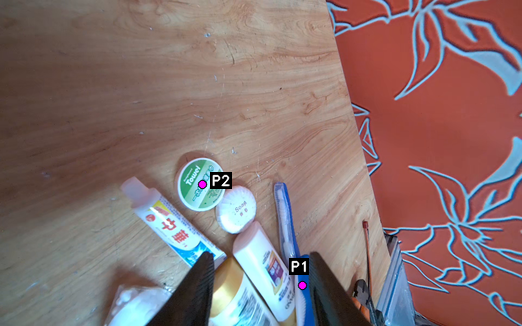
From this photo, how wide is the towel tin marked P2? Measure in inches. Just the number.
1.8
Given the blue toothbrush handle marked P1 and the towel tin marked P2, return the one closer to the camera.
towel tin
